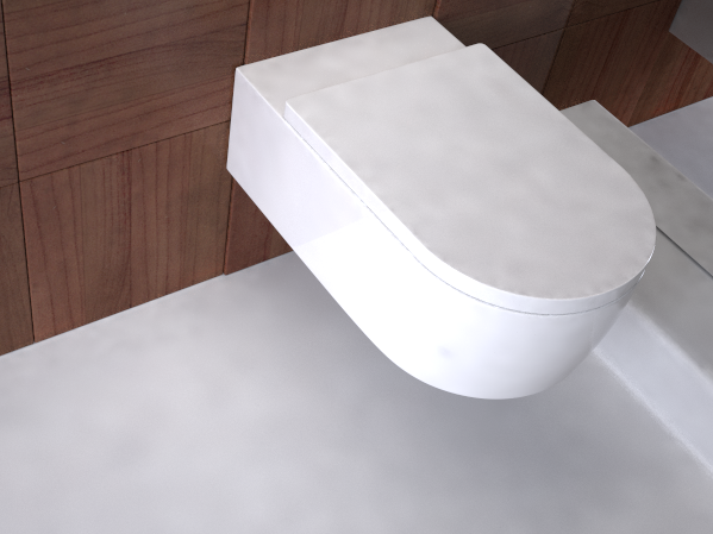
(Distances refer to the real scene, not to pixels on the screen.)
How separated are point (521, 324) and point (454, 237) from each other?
12 cm

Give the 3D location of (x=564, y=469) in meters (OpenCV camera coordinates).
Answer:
(0.30, 0.29, 1.53)

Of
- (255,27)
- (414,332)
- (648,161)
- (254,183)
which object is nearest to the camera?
(414,332)

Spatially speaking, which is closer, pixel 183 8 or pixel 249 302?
pixel 183 8

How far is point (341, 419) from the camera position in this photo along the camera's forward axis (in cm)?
152

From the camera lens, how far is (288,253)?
174cm

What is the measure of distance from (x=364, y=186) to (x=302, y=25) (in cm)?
30

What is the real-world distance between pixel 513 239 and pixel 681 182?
570 millimetres

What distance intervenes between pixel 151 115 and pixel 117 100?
2.5 inches

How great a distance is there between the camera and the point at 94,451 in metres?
1.42

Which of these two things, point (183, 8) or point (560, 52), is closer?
point (183, 8)

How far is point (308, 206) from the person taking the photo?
1.34 metres

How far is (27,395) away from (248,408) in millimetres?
310

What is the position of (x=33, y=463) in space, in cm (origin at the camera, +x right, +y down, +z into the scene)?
(-43, 26, 139)

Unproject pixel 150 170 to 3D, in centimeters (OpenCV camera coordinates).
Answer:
(-28, -13, 142)

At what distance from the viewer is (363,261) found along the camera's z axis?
1.27m

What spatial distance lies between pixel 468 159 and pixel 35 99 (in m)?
0.52

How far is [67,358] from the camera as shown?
1518mm

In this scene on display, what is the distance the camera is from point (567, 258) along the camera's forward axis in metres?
1.19

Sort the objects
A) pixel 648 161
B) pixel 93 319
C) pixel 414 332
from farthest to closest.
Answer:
pixel 648 161 → pixel 93 319 → pixel 414 332

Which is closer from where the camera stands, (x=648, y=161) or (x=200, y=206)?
(x=200, y=206)

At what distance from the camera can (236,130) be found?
1.44 metres

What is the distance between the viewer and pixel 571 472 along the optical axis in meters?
1.52
